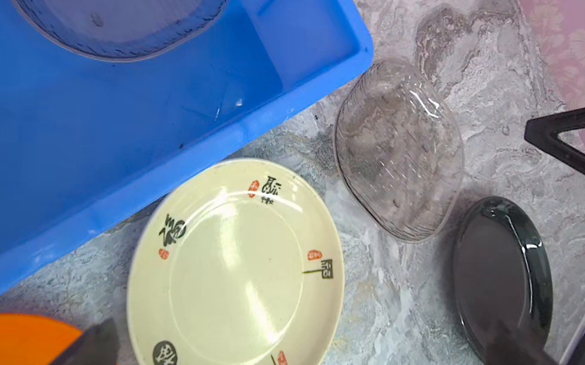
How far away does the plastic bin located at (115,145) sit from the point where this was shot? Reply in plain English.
Approximately 257 mm.

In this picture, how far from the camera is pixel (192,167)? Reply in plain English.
It's roughly 187 mm from the lens.

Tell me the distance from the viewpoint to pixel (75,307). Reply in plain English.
Around 249 mm.

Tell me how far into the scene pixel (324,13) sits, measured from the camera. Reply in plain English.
Close to 251 mm.

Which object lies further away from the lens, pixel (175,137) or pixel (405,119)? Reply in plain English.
That would be pixel (405,119).

